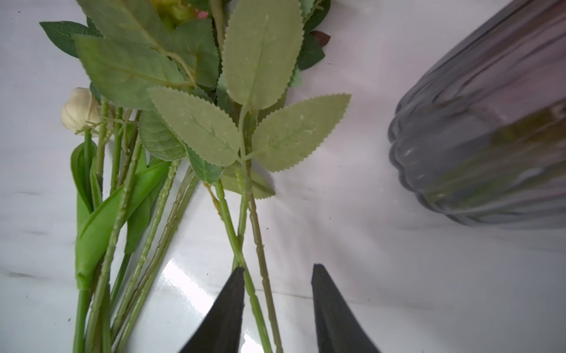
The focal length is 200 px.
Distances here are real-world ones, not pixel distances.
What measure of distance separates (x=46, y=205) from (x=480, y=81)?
13.14 inches

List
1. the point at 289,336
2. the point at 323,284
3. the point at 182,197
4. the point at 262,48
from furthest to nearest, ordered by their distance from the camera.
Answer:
the point at 182,197, the point at 289,336, the point at 262,48, the point at 323,284

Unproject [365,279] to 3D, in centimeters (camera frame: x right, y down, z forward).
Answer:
(6.4, 7.4, 14.1)

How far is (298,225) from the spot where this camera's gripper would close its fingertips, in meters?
0.06

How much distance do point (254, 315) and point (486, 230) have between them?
0.553 ft

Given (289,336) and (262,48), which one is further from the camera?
(289,336)

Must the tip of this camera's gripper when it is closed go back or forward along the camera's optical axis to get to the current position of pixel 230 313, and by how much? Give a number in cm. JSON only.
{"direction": "back", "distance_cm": 2.5}

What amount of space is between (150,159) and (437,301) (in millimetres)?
237

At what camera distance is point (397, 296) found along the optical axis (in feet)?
0.45

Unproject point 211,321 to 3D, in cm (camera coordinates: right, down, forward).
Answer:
(-2.2, 4.8, 6.6)

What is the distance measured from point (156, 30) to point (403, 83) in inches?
7.12

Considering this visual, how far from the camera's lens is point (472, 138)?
85 mm

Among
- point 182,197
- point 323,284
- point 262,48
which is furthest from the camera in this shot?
point 182,197

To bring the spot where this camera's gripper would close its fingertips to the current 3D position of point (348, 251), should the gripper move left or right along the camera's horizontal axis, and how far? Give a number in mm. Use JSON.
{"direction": "right", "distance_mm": 52}

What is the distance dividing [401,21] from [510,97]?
14.4 centimetres

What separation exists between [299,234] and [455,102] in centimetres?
11.8

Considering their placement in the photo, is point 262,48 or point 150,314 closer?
point 262,48

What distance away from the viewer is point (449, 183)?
102mm

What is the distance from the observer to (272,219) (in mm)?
159

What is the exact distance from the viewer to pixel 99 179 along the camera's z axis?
0.526 ft

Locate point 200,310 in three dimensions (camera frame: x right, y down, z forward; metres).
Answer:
(-0.059, 0.103, 0.154)

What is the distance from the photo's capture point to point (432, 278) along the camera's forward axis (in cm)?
13.5

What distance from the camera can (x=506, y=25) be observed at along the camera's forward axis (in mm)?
76

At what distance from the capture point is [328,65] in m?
0.17

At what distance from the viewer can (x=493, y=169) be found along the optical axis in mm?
82

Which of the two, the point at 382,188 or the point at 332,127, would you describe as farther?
the point at 382,188

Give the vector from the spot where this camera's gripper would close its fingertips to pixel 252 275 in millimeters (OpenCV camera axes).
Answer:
(-19, 26, 58)
